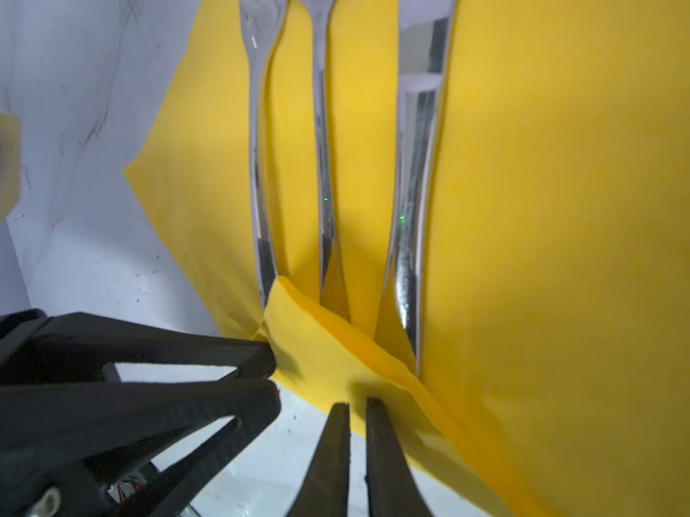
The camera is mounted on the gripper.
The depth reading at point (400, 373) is 3.4 inches.
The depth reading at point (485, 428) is 3.3 inches.
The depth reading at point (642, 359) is 2.4 inches.
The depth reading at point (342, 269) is 3.9 inches.
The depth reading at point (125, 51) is 5.9 inches.
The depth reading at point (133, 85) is 6.0 inches.
